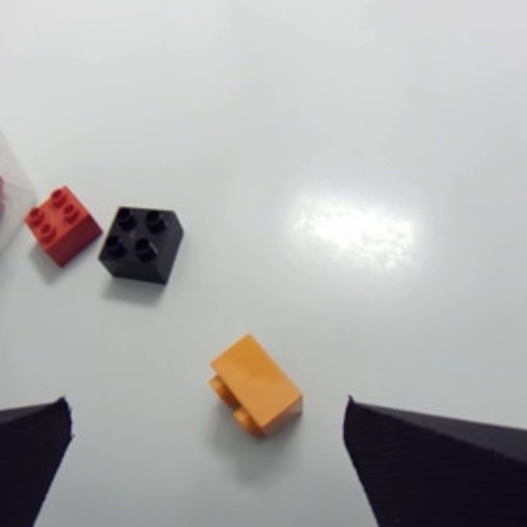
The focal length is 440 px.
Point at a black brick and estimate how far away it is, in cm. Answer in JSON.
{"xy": [141, 242], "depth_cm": 20.5}
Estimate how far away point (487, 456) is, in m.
0.053
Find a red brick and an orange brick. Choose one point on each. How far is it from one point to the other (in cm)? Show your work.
Red brick: pixel (60, 221), depth ≈ 22.4 cm
Orange brick: pixel (255, 385), depth ≈ 15.4 cm
Offset in the image plane ≈ 12.1 cm
Depth offset = 22.4 − 15.4 = 7.0 cm
Distance = √(offset in the image plane² + depth offset²) = √(12.1² + 7.0²) = 14.0 cm
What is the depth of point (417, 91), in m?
0.237
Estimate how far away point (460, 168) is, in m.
0.207
